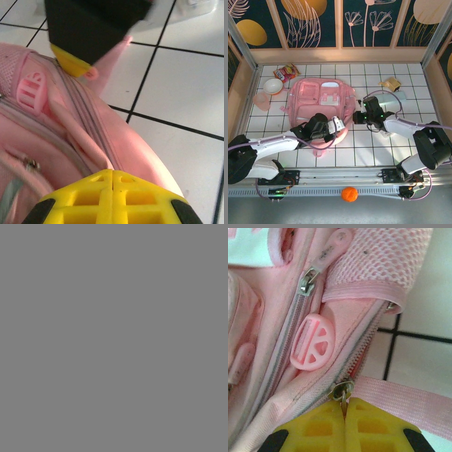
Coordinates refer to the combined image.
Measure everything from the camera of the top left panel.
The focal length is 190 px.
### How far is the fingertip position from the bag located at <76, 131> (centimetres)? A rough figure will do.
5 cm

